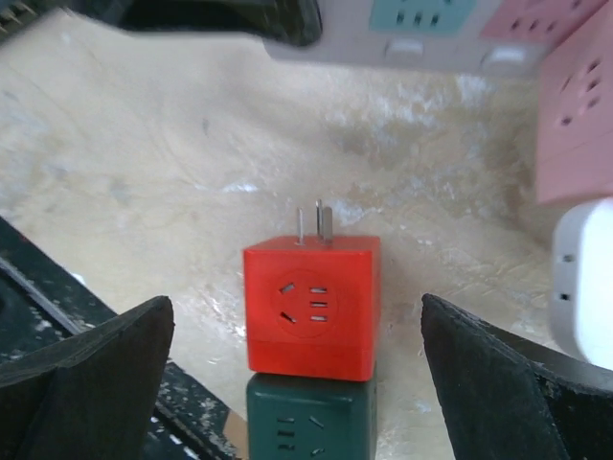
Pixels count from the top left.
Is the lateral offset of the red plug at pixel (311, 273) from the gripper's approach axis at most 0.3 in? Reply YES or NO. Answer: NO.
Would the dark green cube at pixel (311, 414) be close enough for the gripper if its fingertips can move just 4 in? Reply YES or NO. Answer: YES.
